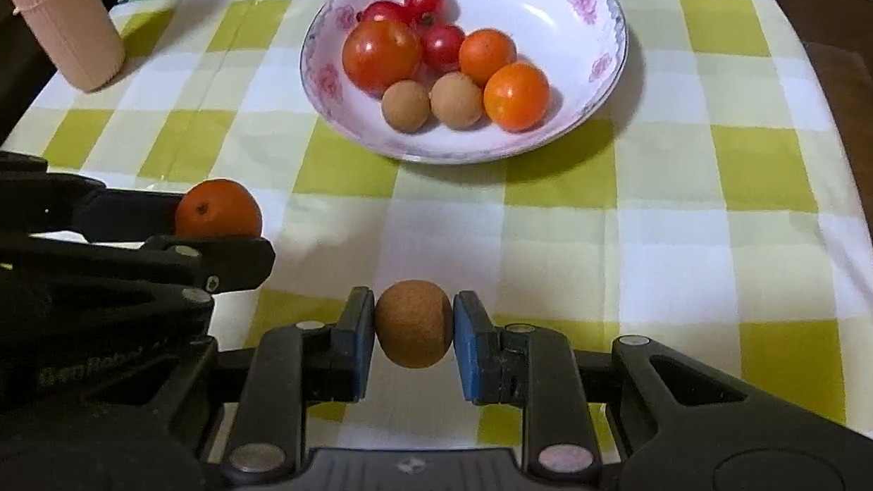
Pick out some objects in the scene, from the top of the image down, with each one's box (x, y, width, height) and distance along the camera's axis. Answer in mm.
small red tomato: [358, 0, 55, 25], 305 mm
red tomato: [342, 20, 81, 77], 273 mm
small red tomato: [421, 24, 44, 49], 288 mm

